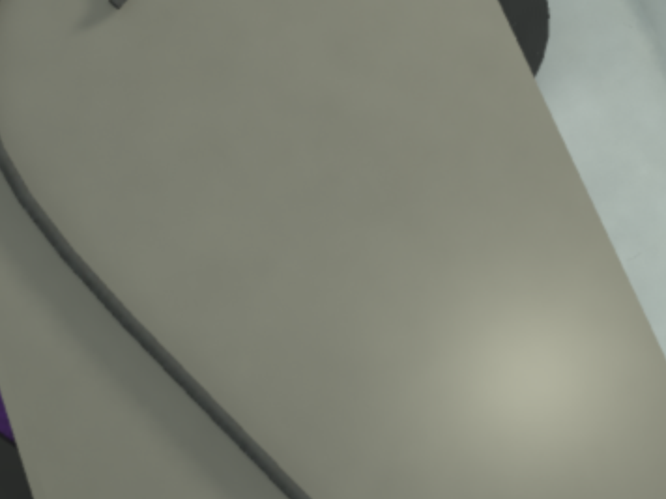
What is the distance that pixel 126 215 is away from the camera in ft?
1.224

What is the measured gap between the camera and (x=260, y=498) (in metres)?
0.357

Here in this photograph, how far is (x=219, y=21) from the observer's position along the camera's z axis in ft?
1.275

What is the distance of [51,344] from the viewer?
0.363m

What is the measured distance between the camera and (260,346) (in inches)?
14.43

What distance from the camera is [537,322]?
0.373 metres
